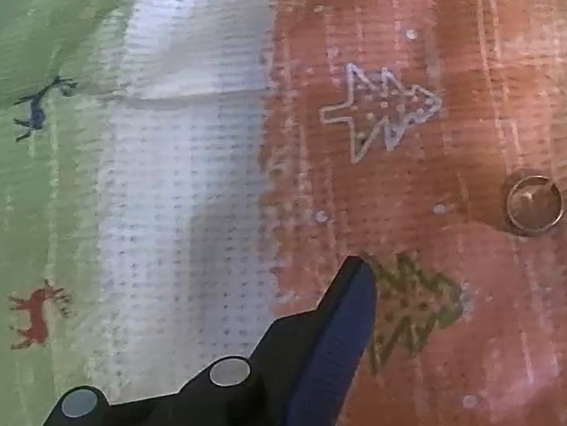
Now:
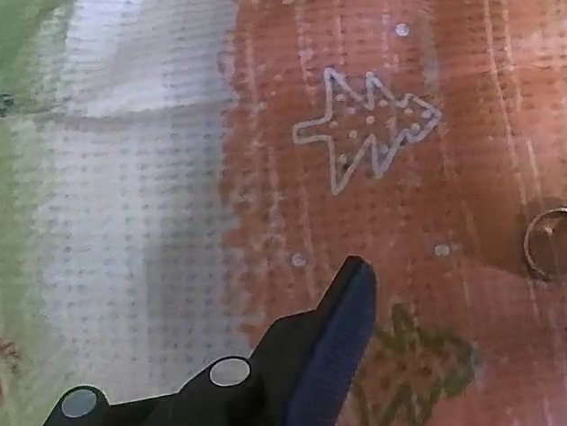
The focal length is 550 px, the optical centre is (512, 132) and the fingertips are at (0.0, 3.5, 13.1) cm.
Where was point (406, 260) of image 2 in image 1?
[410, 217]
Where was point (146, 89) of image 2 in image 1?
[197, 77]
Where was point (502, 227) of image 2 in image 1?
[489, 192]
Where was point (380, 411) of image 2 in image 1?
[384, 340]
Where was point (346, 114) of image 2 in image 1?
[364, 100]
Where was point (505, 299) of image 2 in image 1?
[491, 250]
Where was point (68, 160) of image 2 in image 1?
[128, 133]
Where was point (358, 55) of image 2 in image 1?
[375, 54]
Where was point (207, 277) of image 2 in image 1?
[244, 230]
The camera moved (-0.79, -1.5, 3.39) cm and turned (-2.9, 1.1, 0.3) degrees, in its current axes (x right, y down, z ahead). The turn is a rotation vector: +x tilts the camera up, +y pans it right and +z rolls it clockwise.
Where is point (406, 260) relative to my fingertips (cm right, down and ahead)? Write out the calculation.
Same point in image 1: (410, 217)
Lens distortion: small
Corrected for the turn = (410, 217) rotated by (2.9, -1.1, -0.3) degrees = (400, 190)
Disparity in y = 190 - 260 = -70 px
Pixels from centre = 190 - 132 = 58 px
Depth = (focal length × move down - pixels from centre × move ahead) / disparity = (550 × (-1.5) - 58 × 3.39) / (-70) = (-825 - 196.62) / (-70) = -1021.62 / (-70) = 14.6 cm
Right of the camera = (x - centre x) × depth / focal length = (406 - 512) × 14.6 / 550 = -2.8 cm
Down from the camera = (y - centre y) × depth / focal length = (260 - 132) × 14.6 / 550 = 3.4 cm
From the fingertips = (right, down, depth) - fingertips = (-2.8, 3.4, 14.6) - (0.0, 3.5, 13.1) = (-2.8, -0.1, 1.5) cm
Between the fingers? no
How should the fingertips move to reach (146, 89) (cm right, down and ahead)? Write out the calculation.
Same point in image 1: (197, 77)
Lens distortion: noticeable, but triangulation still works here
Corrected for the turn = (197, 77) rotated by (2.9, -1.1, -0.3) degrees = (180, 50)
Disparity in y = 50 - 89 = -39 px
Pixels from centre = 50 - 132 = -82 px
Depth = (focal length × move down - pixels from centre × move ahead) / disparity = (550 × (-1.5) - (-82) × 3.39) / (-39) = (-825 - (-277.98)) / (-39) = -547.02 / (-39) = 14.0 cm
Right of the camera ≈ -11.1 cm
Down from the camera ≈ -1.3 cm
From the fingertips = (right, down, depth) - fingertips = (-11.1, -1.3, 14.0) - (0.0, 3.5, 13.1) = (-11.1, -4.8, 0.9) cm
Between the fingers? no
